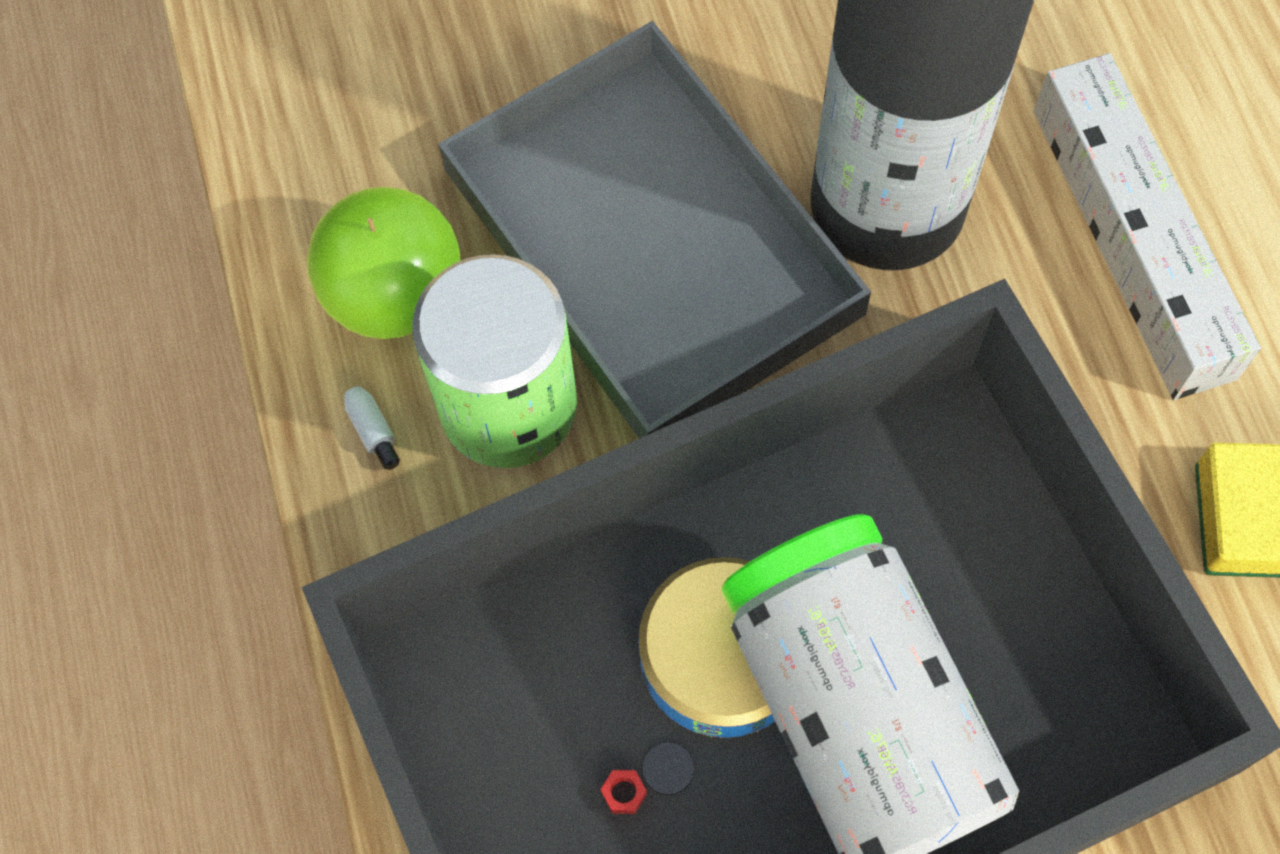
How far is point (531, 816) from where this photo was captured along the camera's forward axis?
0.859 m

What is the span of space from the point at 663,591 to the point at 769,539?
0.248 feet

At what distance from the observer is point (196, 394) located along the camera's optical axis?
168.2 centimetres

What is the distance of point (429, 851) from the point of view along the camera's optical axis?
2.567 feet

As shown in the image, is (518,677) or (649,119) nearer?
(518,677)

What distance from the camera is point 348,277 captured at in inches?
35.41

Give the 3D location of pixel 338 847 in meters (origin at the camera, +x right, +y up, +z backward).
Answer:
(-0.262, -0.365, -1.519)

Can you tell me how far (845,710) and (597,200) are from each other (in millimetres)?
354

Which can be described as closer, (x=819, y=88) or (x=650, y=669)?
(x=650, y=669)

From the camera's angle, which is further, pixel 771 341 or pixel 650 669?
pixel 771 341

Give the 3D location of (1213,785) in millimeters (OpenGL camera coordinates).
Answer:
(279, -174, -850)

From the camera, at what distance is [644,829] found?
855mm

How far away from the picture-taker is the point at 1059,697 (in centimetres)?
87.5

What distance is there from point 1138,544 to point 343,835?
0.903 meters

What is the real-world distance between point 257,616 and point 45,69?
649 millimetres

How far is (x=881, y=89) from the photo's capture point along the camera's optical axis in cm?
81.3

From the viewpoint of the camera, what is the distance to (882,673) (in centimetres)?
76.4
